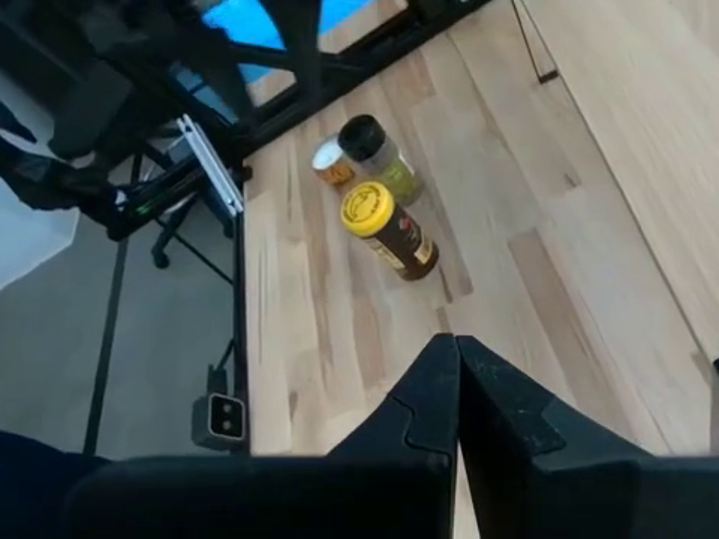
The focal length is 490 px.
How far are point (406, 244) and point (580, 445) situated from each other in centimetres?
38.5

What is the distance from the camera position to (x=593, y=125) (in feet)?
0.920

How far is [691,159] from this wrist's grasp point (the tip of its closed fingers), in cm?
21.3

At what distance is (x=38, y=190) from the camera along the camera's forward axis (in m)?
0.737

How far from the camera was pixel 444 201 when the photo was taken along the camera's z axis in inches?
20.22

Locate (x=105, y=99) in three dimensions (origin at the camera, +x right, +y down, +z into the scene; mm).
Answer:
(-858, -579, 1742)

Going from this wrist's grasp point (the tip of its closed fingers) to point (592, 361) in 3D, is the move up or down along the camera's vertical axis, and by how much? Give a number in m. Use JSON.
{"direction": "down", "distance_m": 0.052}

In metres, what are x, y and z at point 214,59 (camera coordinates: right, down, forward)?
(-0.093, -0.137, 0.325)

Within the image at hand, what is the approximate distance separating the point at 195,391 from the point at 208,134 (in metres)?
1.182

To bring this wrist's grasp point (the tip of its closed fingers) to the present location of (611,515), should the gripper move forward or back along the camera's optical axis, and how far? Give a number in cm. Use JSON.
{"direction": "back", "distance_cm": 6.9}

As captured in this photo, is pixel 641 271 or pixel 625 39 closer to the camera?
pixel 625 39

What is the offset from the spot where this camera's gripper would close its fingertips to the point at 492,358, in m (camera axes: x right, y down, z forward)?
(0.003, -0.002, -0.019)

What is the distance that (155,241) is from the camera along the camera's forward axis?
2311mm

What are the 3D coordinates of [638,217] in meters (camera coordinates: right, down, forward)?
(0.145, -0.027, 0.238)

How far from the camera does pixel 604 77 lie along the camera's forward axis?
0.292 m

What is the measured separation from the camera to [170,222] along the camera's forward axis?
2.185 meters

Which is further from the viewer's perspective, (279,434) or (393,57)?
(393,57)

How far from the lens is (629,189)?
0.248 meters

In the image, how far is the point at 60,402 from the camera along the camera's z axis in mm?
2108

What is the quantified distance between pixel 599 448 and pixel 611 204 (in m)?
0.406

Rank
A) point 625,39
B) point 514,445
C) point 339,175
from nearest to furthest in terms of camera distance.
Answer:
1. point 514,445
2. point 625,39
3. point 339,175

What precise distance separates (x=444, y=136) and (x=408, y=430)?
535 millimetres

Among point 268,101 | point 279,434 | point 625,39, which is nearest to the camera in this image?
point 625,39

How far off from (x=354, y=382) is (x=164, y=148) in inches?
78.95

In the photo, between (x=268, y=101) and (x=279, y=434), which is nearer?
(x=279, y=434)

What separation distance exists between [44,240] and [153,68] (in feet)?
8.485

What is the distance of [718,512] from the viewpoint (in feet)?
0.108
